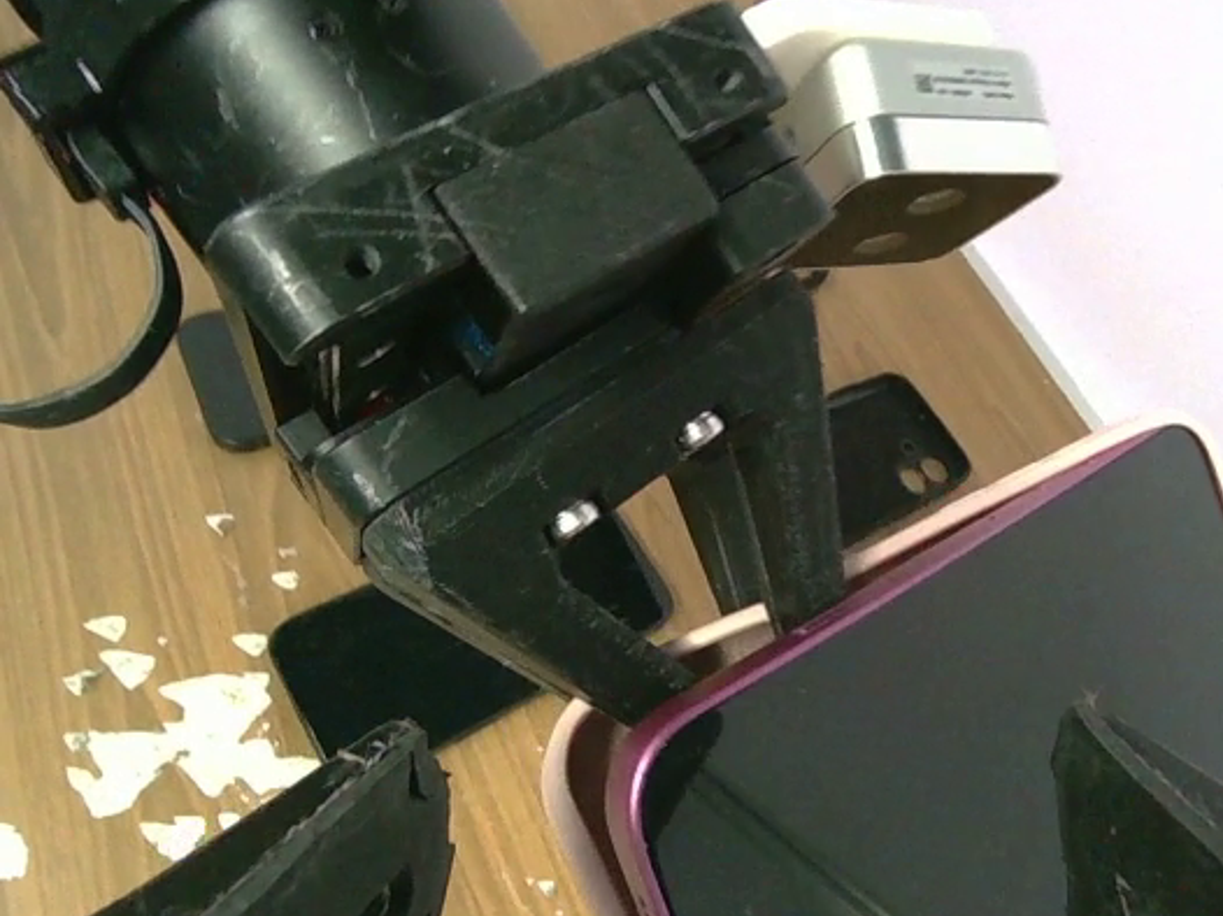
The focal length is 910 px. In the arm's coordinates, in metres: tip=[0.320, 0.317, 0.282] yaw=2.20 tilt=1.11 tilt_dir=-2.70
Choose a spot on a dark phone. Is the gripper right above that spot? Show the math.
Dark phone: at (854, 849)
Spot straight below the gripper: (703, 808)
Offset right in the image ≈ 0.024 m
Offset up in the image ≈ -0.001 m
Image right, in the arm's axes = (cos(yaw), sin(yaw)) = (cos(2.20), sin(2.20)) = (-0.589, 0.808)
Image up, in the arm's axes = (-sin(yaw), cos(yaw)) = (-0.808, -0.589)
Move = offset right * image right + offset up * image up = 0.024 * (-0.589, 0.808) + (-0.001) * (-0.808, -0.589) = (-0.013, 0.020) m
New position = tip + move = (0.320, 0.317) + (-0.013, 0.020) = (0.307, 0.337) m
Length of the move = sqrt((-0.013)^2 + 0.020^2) = 0.024 m
Lined up (within 0.02 m)? 0.024 >= 0.02, so no
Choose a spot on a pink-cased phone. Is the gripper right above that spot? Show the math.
Pink-cased phone: at (587, 742)
Spot straight below the gripper: (703, 808)
Offset right in the image ≈ -0.012 m
Offset up in the image ≈ 0.012 m
Image right, in the arm's axes = (cos(yaw), sin(yaw)) = (cos(2.20), sin(2.20)) = (-0.589, 0.808)
Image up, in the arm's axes = (-sin(yaw), cos(yaw)) = (-0.808, -0.589)
Move = offset right * image right + offset up * image up = -0.012 * (-0.589, 0.808) + 0.012 * (-0.808, -0.589) = (-0.003, -0.017) m
New position = tip + move = (0.320, 0.317) + (-0.003, -0.017) = (0.317, 0.300) m
Length of the move = sqrt((-0.003)^2 + (-0.017)^2) = 0.017 m
Lined up (within 0.02 m)? 0.017 < 0.02, so yes
